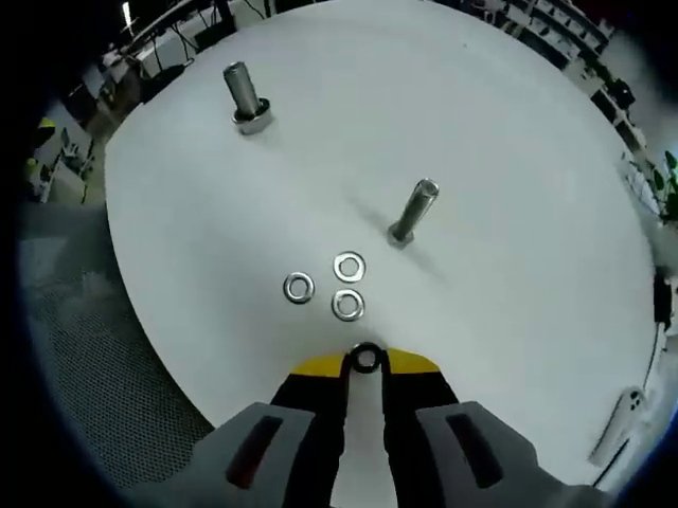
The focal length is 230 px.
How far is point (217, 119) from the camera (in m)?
0.173
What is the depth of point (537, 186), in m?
0.158
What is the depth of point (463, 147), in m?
0.163
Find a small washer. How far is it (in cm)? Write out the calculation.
Position in the image: (350, 254)
Edge pixels: (349, 251), (349, 283)
Size in pixels = 283 - 251 = 32 px
True size: about 1.9 cm
Distance from the camera = focal length * true size / size in pixels = 230 * 1.9 / 32 = 13.7 cm
